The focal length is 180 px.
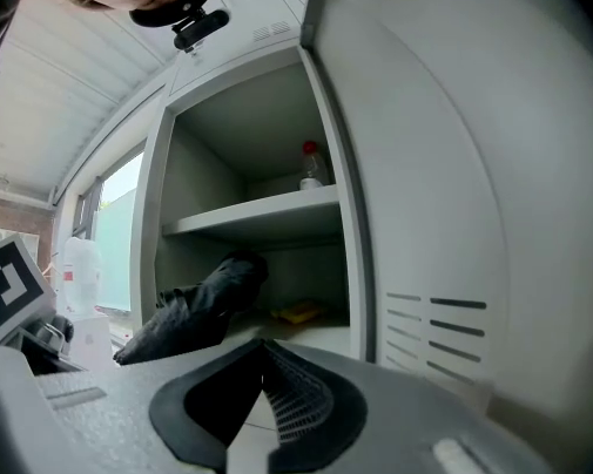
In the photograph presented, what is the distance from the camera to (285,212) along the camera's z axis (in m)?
0.217

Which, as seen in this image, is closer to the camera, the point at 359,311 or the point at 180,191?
the point at 359,311

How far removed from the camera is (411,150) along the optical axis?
0.277 ft

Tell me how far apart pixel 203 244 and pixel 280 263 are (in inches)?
10.40

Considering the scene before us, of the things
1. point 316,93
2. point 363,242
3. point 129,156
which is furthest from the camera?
point 129,156

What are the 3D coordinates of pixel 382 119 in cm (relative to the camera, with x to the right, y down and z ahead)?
(5.7, -7.6, 10.3)

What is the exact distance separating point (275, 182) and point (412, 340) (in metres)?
0.581

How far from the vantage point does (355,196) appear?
135mm

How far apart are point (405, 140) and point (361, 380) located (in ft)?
0.380

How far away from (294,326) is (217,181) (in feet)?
1.329

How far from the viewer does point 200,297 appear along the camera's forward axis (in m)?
0.161

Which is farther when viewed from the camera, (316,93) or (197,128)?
(197,128)

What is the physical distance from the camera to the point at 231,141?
389mm

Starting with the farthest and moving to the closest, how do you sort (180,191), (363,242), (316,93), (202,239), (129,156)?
(129,156) > (202,239) > (180,191) > (316,93) > (363,242)

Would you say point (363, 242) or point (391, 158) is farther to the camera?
point (363, 242)

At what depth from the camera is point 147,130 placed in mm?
1324

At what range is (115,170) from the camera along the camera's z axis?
150.8 cm

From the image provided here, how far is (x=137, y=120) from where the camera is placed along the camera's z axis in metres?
1.158

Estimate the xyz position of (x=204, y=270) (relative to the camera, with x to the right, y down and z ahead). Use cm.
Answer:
(-18.5, 6.7, 32.5)

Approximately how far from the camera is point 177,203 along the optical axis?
0.284 metres

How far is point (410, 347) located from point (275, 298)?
0.488 m

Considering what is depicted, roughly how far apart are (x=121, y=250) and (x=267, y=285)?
1.684m

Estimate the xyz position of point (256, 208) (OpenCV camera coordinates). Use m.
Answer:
(-0.049, -0.036, 0.215)
